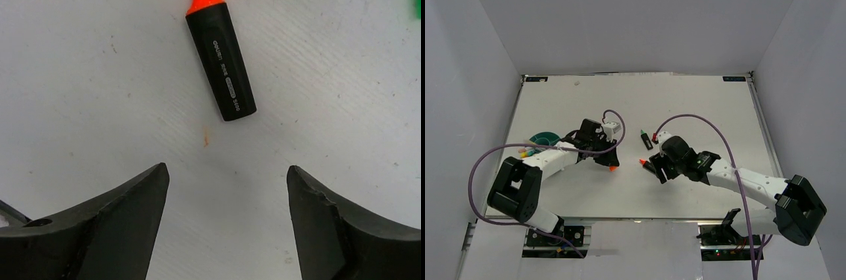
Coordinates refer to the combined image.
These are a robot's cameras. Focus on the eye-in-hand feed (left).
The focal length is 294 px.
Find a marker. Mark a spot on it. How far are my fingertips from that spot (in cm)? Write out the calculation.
Where the fingertips would meet: pixel (226, 172), depth ≈ 14.9 cm
Marker: pixel (220, 61), depth ≈ 18.8 cm
Forward = object depth - fingertip depth = 18.8 - 14.9 = 3.9 cm
Right of the fingertips ≈ -0.6 cm
Down from the fingertips ≈ -6.7 cm
Total distance = √(forward² + right² + down²) = √(3.9² + (-0.6)² + (-6.7)²) = 7.8 cm
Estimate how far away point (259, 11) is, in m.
0.193
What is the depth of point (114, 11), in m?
0.197
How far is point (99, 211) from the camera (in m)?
0.085
